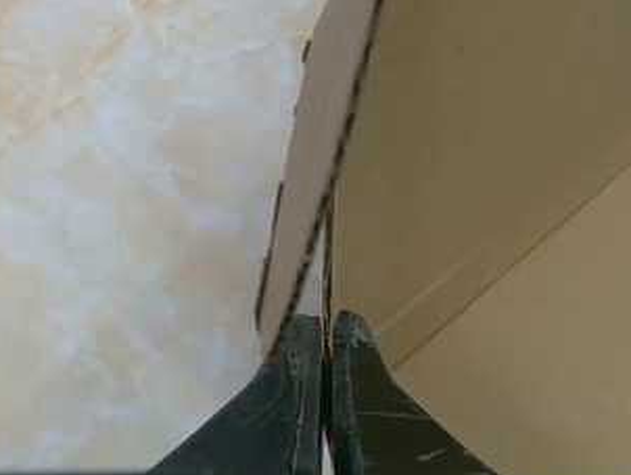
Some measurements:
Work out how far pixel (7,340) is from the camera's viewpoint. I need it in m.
0.35 m
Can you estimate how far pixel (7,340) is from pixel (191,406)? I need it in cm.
8 cm
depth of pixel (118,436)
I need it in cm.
34 cm
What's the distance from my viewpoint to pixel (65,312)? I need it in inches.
14 in
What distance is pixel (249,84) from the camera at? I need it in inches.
16 in
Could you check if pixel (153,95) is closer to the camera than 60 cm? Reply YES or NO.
YES
